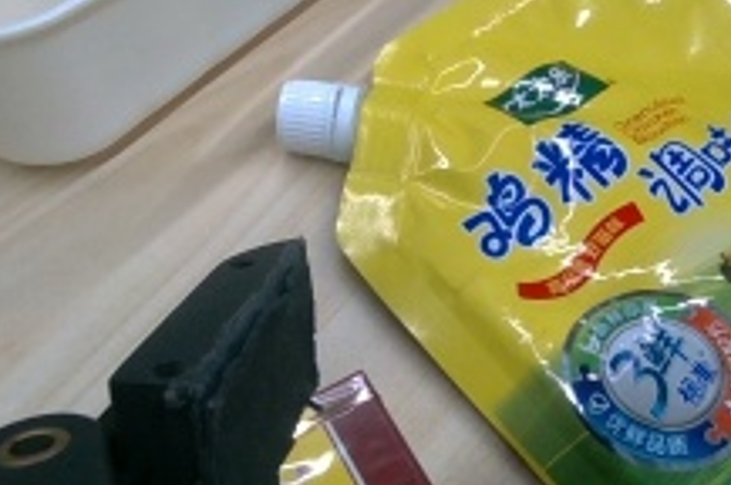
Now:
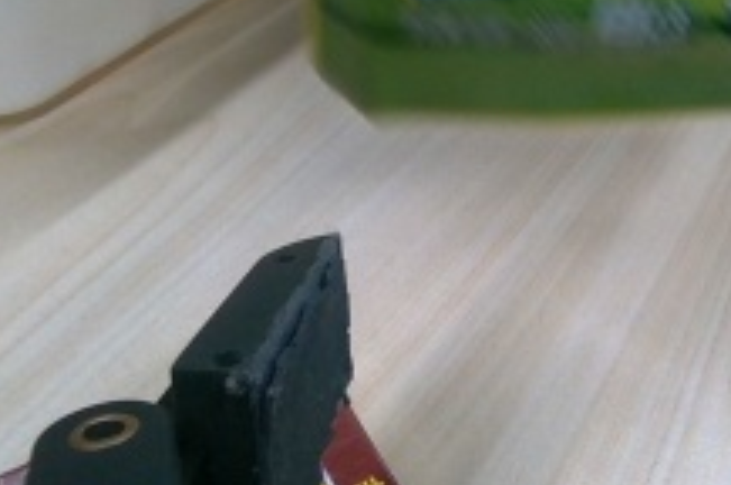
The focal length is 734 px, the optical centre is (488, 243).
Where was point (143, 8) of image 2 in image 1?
[200, 43]
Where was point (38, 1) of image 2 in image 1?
[91, 48]
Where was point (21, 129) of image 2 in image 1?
[95, 172]
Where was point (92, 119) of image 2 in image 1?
[160, 156]
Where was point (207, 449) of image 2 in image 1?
on the gripper
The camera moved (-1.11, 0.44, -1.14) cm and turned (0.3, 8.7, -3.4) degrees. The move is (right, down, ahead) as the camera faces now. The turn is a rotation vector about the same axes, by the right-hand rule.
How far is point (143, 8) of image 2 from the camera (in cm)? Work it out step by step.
In image 1: (200, 43)
Lens distortion: small
Corrected for the turn = (200, 43) rotated by (-0.3, -8.7, 3.4) degrees = (76, 11)
Shift in x = 76 - 143 = -67 px
Pixels from centre = 76 - 488 = -412 px
Depth = (focal length * move right - pixels from centre * move ahead) / shift = (734 * (-1.11) - (-412) * (-1.14)) / (-67) = (-814.74 - 469.68) / (-67) = -1284.42 / (-67) = 19.2 cm
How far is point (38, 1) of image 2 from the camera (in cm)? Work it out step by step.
In image 1: (91, 48)
Lens distortion: small
Corrected for the turn = (91, 48) rotated by (-0.3, -8.7, 3.4) degrees = (-52, 4)
Shift in x = -52 - 38 = -90 px
Pixels from centre = -52 - 488 = -540 px
Depth = (focal length * move right - pixels from centre * move ahead) / shift = (734 * (-1.11) - (-540) * (-1.14)) / (-90) = (-814.74 - 615.6) / (-90) = -1430.34 / (-90) = 15.9 cm
